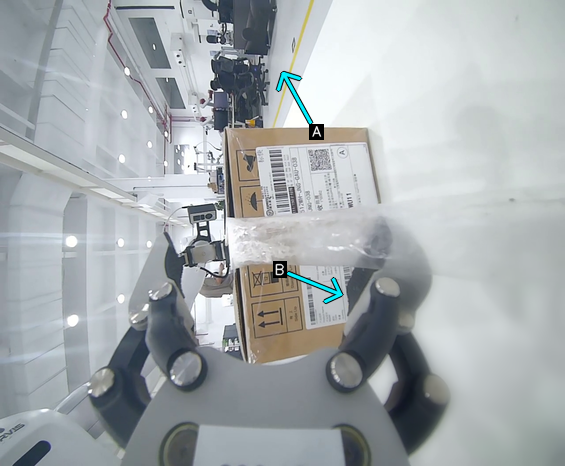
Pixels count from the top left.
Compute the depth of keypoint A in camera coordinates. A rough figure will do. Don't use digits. ten feet
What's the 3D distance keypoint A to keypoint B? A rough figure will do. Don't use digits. twelve feet
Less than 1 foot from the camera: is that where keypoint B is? yes
